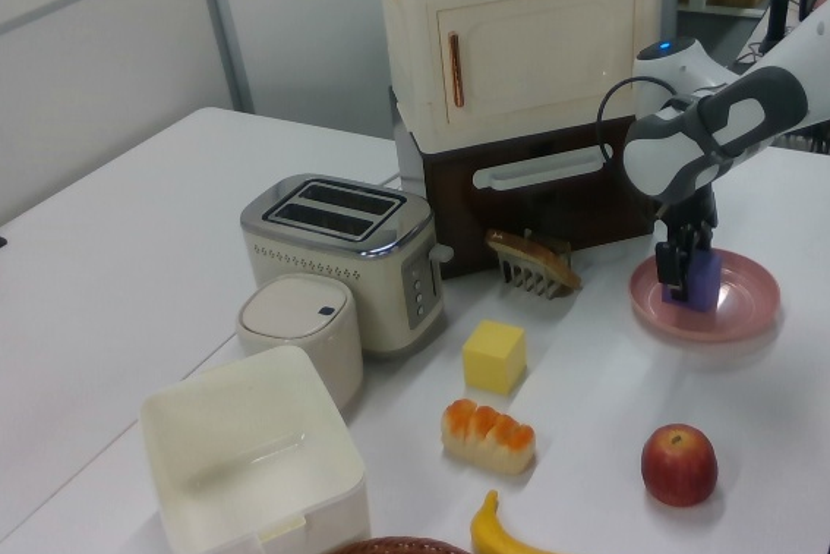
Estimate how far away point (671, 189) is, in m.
0.955
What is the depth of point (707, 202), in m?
1.126
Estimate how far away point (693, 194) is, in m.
1.109
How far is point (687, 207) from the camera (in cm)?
111.6
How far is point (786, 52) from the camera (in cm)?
79.6
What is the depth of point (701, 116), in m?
0.874
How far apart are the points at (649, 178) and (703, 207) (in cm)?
19.6
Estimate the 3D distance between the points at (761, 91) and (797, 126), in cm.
4.8
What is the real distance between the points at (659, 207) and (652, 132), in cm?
21.8
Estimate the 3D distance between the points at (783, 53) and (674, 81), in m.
0.227
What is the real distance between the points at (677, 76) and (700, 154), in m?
0.154
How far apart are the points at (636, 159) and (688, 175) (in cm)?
6.2
